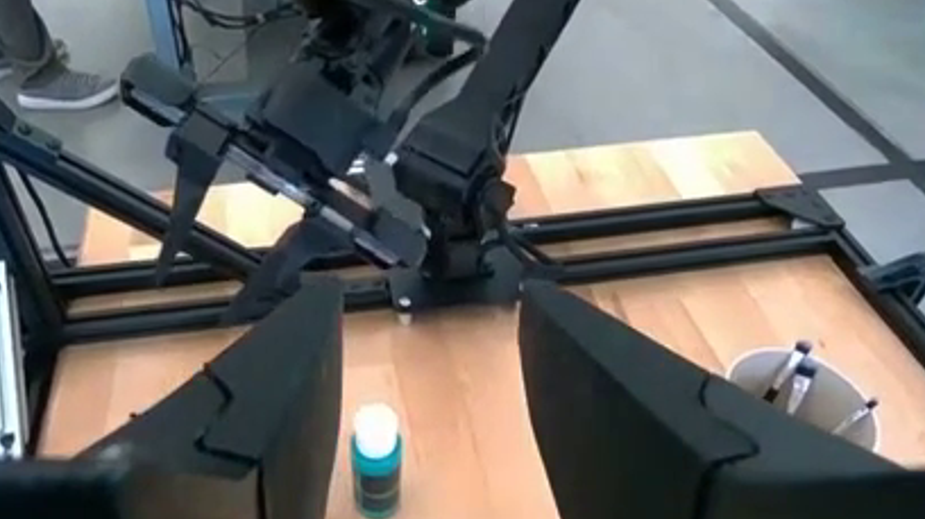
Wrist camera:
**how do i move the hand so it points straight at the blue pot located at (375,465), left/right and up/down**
left by 0.3 in; down by 10.9 in

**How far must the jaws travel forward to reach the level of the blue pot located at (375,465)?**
11.0 in

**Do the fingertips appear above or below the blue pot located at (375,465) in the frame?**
above

